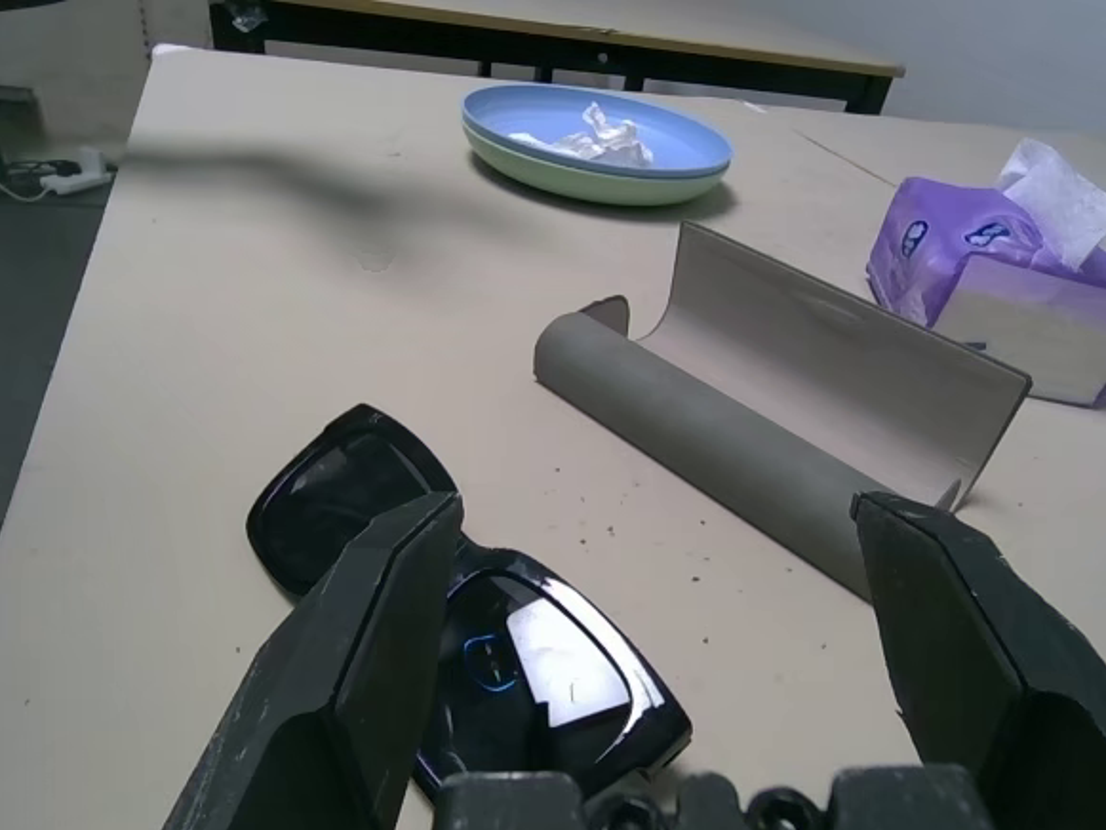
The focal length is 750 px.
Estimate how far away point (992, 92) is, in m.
1.748
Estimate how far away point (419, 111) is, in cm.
57.4
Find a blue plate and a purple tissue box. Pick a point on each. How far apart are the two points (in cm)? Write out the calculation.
Blue plate: at (690, 151), depth ≈ 56.0 cm
Purple tissue box: at (964, 265), depth ≈ 33.3 cm
Difference in the image plane ≈ 16.9 cm
Depth difference = 56.0 − 33.3 = 22.7 cm
Total distance = √(difference in the image plane² + depth difference²) = √(16.9² + 22.7²) = 28.3 cm
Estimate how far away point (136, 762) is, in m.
0.146
